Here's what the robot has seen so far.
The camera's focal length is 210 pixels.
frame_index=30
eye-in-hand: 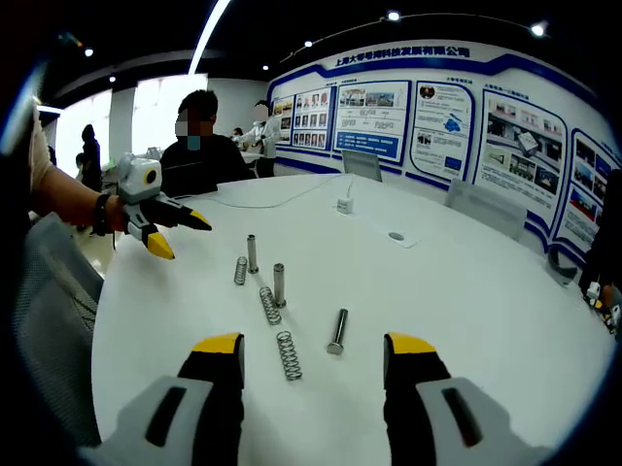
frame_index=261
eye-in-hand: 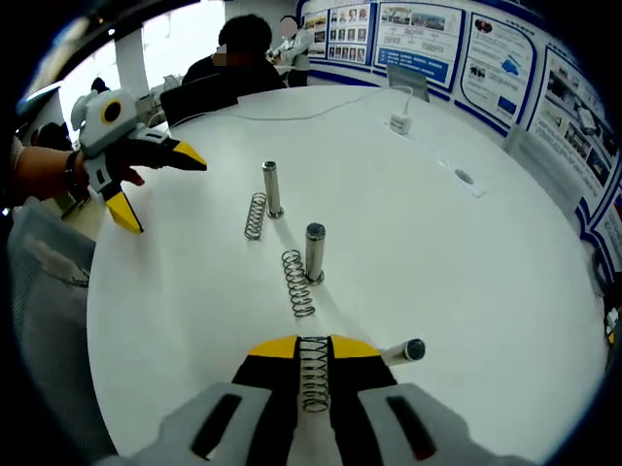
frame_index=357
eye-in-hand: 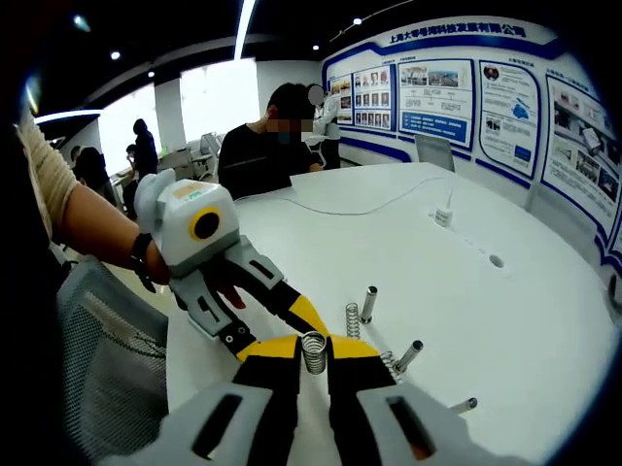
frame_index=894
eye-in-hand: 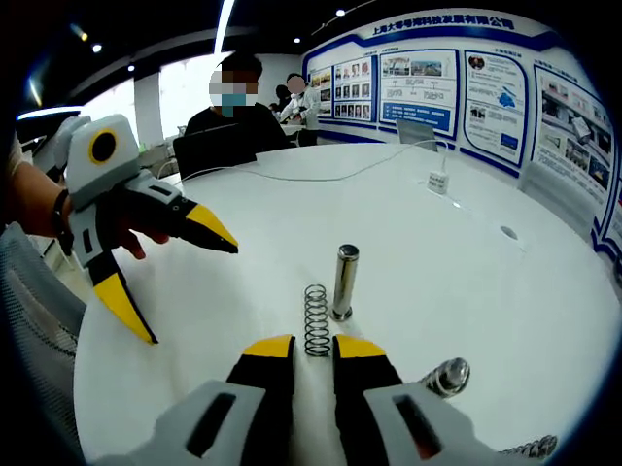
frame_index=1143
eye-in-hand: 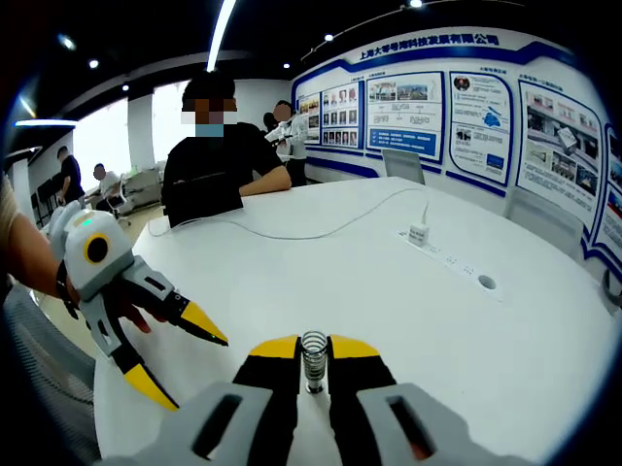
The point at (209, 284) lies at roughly one foot from the camera.
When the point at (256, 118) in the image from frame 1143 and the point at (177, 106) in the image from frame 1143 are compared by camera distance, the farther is the point at (256, 118) in the image from frame 1143.
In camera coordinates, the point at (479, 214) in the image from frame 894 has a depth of one foot.
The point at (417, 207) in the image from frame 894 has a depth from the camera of one foot.
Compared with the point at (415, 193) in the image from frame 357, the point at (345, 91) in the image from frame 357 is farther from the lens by nine feet.
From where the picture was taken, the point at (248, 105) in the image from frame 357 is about twelve feet away.
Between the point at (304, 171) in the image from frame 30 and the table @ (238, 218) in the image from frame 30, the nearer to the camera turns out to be the table @ (238, 218) in the image from frame 30.
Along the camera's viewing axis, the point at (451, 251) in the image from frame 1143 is one foot out.
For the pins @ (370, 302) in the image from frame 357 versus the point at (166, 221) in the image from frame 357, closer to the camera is the point at (166, 221) in the image from frame 357.
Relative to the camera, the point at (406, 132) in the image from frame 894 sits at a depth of four feet.
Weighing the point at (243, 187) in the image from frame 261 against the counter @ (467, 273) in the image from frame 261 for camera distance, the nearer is the counter @ (467, 273) in the image from frame 261.
